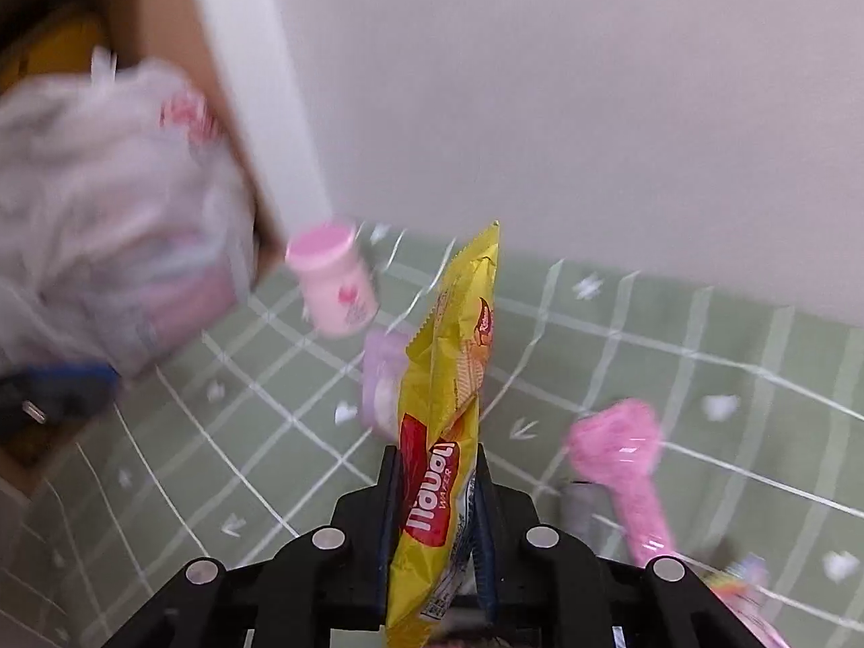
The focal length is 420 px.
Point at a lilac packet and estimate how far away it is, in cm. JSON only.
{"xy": [380, 385], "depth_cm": 22.2}
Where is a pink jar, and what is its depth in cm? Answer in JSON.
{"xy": [333, 284], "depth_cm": 26.8}
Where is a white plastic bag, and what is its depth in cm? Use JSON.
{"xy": [87, 227], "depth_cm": 20.1}
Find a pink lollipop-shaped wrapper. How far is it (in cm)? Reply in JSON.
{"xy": [622, 449], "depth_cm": 19.2}
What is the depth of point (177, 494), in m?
0.22
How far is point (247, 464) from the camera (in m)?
0.23
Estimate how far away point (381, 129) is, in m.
0.28
